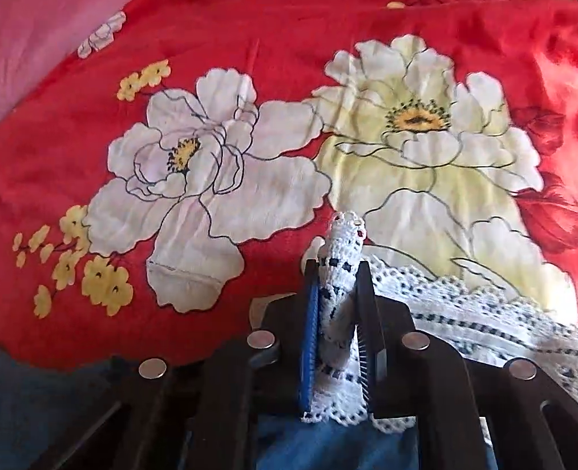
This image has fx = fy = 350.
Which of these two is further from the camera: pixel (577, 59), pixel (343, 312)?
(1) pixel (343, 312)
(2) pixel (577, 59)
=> (2) pixel (577, 59)
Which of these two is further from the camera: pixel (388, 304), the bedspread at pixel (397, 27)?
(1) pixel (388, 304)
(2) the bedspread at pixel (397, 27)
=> (2) the bedspread at pixel (397, 27)
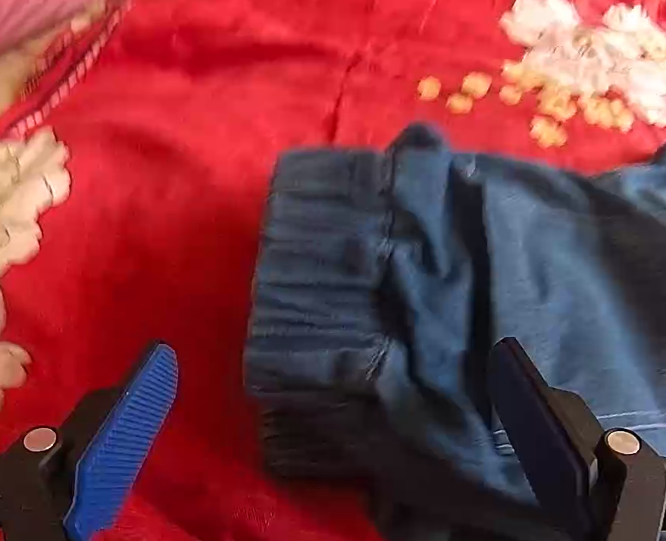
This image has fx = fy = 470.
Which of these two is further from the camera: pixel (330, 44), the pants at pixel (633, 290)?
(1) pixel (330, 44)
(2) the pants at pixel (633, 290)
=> (1) pixel (330, 44)
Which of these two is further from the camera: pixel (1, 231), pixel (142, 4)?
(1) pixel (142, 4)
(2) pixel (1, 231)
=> (1) pixel (142, 4)
